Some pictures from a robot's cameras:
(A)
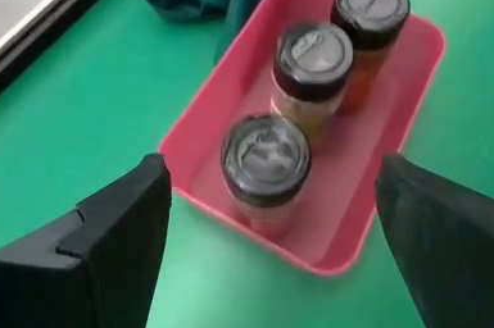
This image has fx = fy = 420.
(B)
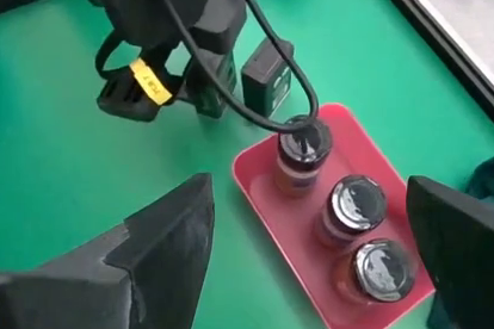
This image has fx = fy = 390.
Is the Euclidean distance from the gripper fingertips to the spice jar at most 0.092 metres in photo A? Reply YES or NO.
NO
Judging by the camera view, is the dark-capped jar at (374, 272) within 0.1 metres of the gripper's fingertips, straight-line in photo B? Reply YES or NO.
NO
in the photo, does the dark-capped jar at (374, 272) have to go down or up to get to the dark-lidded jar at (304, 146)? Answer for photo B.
Up
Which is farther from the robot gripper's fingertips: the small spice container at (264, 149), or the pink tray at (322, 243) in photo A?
The pink tray
